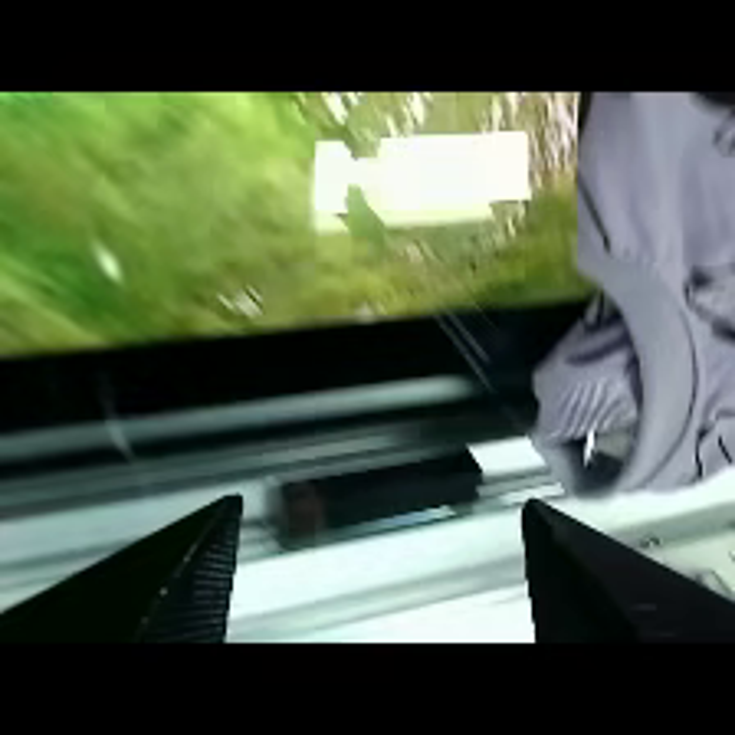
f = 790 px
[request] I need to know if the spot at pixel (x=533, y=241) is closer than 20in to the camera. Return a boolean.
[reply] True
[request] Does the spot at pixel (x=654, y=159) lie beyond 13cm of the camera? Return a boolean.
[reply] True
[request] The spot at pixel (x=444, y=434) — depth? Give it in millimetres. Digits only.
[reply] 401
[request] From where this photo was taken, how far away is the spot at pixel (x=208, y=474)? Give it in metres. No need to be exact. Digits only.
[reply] 0.37
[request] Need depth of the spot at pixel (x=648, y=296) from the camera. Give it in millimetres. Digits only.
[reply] 318
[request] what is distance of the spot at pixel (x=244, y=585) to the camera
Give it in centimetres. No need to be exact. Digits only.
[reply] 39
